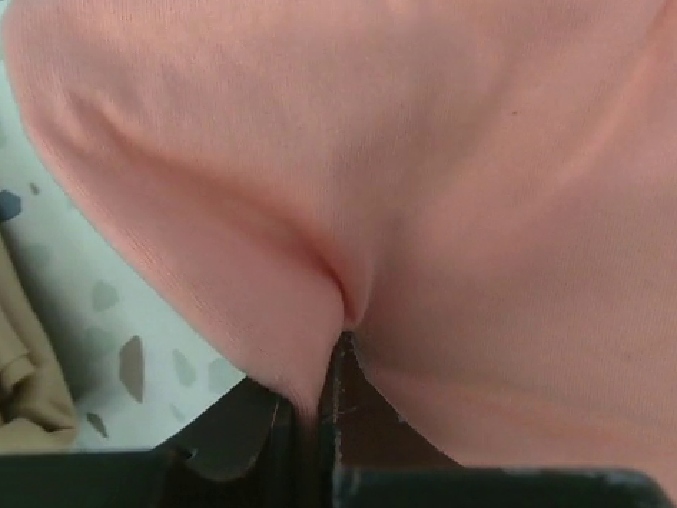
Q: Which has the lower depth value, the spot at (23, 314) or the spot at (338, 326)?
A: spot at (338, 326)
Q: Which has the lower depth value, the spot at (405, 295) or the spot at (86, 348)?
A: spot at (405, 295)
Q: Which has the lower depth value, the spot at (623, 183) or the spot at (158, 357)?
A: spot at (623, 183)
Q: What depth would a depth sensor at the camera report for the spot at (55, 288) (centimeters)? Round it. Just the number.
A: 22
